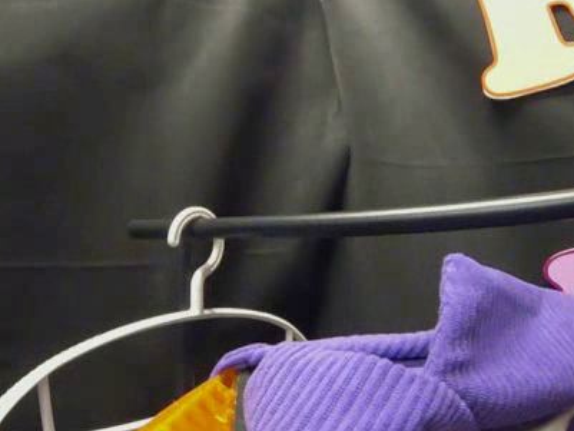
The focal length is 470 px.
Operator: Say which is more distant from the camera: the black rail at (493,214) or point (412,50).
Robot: point (412,50)
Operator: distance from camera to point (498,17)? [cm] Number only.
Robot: 55.3
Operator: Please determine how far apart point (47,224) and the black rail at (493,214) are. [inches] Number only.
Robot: 13.7
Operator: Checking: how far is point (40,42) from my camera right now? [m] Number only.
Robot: 0.374
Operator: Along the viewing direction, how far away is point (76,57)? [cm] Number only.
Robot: 40.2
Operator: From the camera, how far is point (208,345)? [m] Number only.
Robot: 0.489
